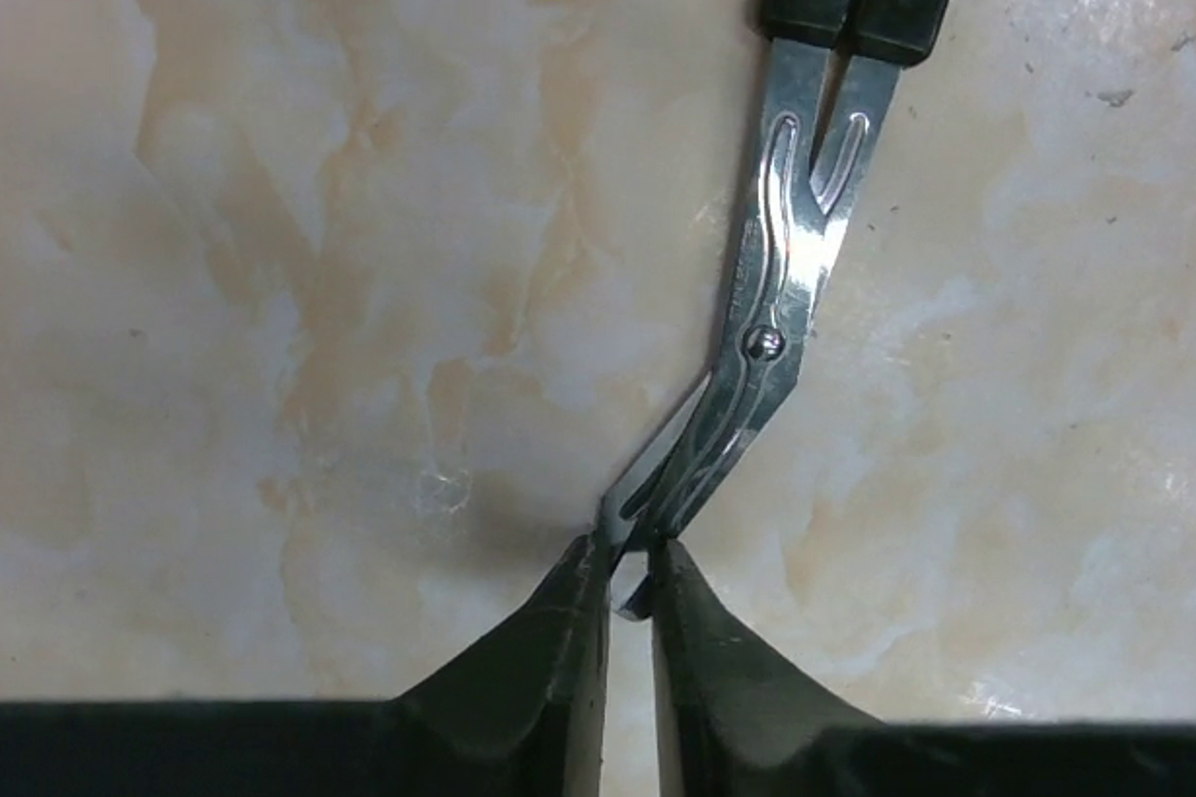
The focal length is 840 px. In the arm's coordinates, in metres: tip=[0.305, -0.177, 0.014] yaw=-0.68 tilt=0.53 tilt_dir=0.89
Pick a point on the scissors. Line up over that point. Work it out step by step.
Scissors: at (854, 34)
Where the gripper would land: (624, 553)
Error right in the image ≈ 0.033 m
Error up in the image ≈ 0.085 m
Image right, in the arm's axes = (cos(yaw), sin(yaw)) = (cos(-0.68), sin(-0.68)) = (0.778, -0.629)
Image up, in the arm's axes = (-sin(yaw), cos(yaw)) = (0.629, 0.778)
Move = error right * image right + error up * image up = 0.033 * (0.778, -0.629) + 0.085 * (0.629, 0.778) = (0.079, 0.045) m
Goal = tip + move = (0.305, -0.177) + (0.079, 0.045) = (0.384, -0.132) m
Distance to move = sqrt(0.079^2 + 0.045^2) = 0.091 m
Lined up before moving (within 0.02 m)? 0.091 >= 0.02, so no
